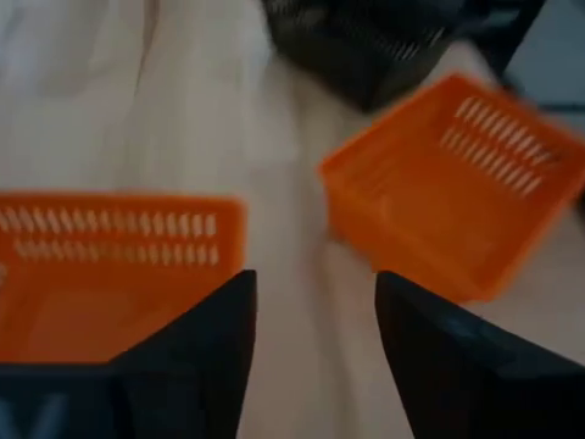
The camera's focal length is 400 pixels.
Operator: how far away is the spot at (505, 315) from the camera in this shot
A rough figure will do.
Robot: 25 cm
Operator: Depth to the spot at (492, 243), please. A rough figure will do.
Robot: 27 cm
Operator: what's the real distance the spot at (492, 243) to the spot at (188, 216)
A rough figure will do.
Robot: 21 cm
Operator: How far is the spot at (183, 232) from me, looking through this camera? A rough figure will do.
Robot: 22 cm
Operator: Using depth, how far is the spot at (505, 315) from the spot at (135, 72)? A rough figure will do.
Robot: 36 cm
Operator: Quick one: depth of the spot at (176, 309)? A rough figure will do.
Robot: 23 cm
